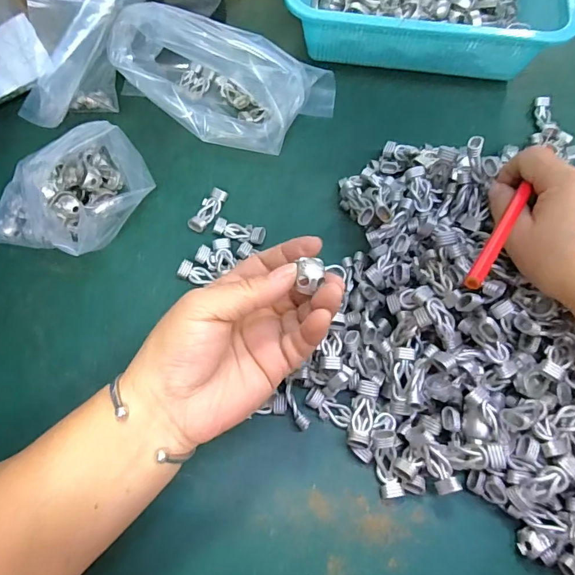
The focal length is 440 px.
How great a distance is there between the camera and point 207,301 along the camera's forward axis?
0.23 meters

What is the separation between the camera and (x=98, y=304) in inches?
14.21

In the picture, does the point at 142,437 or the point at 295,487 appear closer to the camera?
the point at 142,437

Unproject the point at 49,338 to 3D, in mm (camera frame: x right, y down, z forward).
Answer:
(-193, 41, 350)

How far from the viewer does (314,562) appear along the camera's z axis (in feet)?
0.96

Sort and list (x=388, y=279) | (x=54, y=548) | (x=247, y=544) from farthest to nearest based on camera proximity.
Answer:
(x=388, y=279), (x=247, y=544), (x=54, y=548)

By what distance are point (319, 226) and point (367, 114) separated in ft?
0.48

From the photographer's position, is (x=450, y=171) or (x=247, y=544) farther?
(x=450, y=171)

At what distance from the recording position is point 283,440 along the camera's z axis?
0.32 metres

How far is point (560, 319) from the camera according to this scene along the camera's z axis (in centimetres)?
31.1

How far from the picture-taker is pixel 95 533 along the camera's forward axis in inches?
8.78

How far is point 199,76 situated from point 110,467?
0.39 m

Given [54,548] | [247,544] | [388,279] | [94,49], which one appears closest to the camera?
[54,548]

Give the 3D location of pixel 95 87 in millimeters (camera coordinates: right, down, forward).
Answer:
(-199, -207, 447)

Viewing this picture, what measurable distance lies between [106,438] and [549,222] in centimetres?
28.2

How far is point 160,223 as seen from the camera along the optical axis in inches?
15.65

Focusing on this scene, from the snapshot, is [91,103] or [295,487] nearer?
[295,487]

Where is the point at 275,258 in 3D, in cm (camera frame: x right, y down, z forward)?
(-0.8, -1.8, 27.7)

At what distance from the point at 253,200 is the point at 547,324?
0.25 meters

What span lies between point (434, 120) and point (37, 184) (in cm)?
37.8

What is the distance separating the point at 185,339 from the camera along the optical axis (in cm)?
22.1

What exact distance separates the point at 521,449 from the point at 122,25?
1.455ft

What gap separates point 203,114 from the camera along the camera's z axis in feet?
1.36
